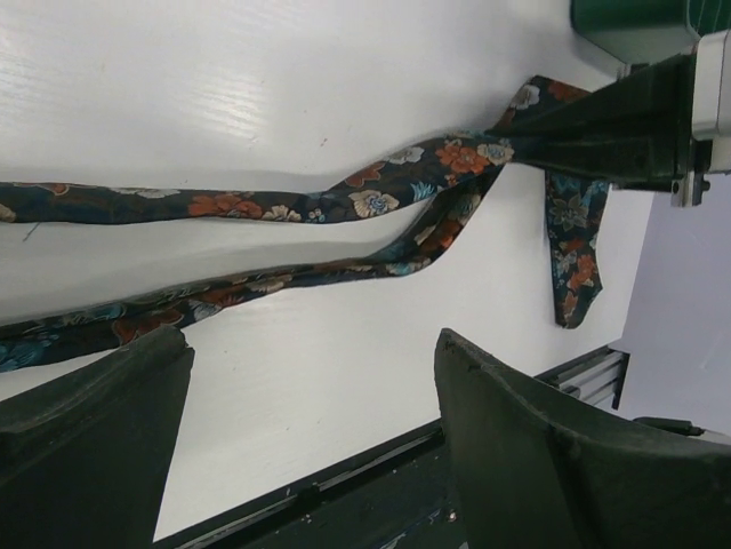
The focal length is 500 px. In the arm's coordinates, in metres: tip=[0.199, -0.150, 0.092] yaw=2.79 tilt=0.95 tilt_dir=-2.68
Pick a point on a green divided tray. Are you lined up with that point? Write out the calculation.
Green divided tray: at (643, 29)
Where the gripper would land if lowered vertically: (176, 282)
Offset right in the picture ≈ 0.368 m
Offset up in the picture ≈ 0.144 m
Picture right, in the arm's axes = (cos(yaw), sin(yaw)) = (cos(2.79), sin(2.79)) = (-0.939, 0.344)
Picture up, in the arm's axes = (-sin(yaw), cos(yaw)) = (-0.344, -0.939)
Move = offset right × picture right + offset up × picture up = 0.368 × (-0.939, 0.344) + 0.144 × (-0.344, -0.939) = (-0.395, -0.009) m
New position = tip + move = (0.199, -0.150) + (-0.395, -0.009) = (-0.196, -0.159) m
Length of the move = √((-0.395)² + (-0.009)²) = 0.395 m
Lined up (within 0.02 m)? 0.395 ≥ 0.02, so no
